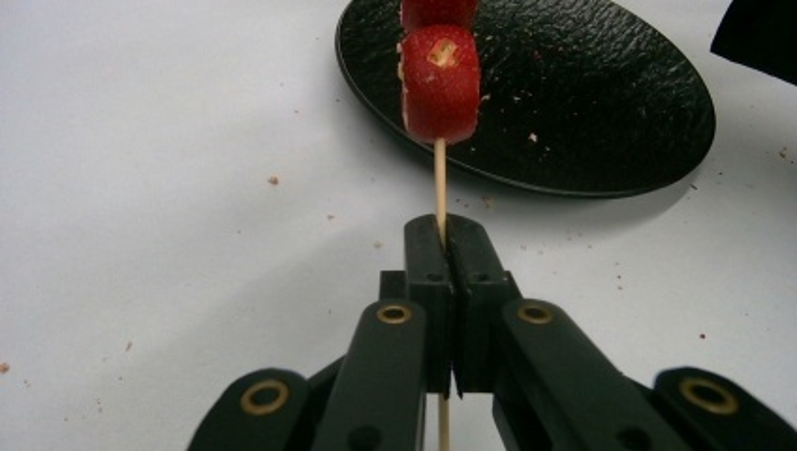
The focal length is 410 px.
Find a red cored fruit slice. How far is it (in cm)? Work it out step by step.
Position in the image: (438, 66)
Endpoints: (403, 84), (478, 84)
Span in pixels = 478 - 403 = 75 px
Actual span ~ 1.6 cm
Depth = focal length * actual span / span in pixels = 410 * 1.6 / 75 = 8.7 cm
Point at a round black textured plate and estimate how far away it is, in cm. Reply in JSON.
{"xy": [596, 126], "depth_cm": 21.4}
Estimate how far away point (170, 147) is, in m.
0.187
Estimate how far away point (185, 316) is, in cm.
14.3
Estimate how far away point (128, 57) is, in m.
0.220
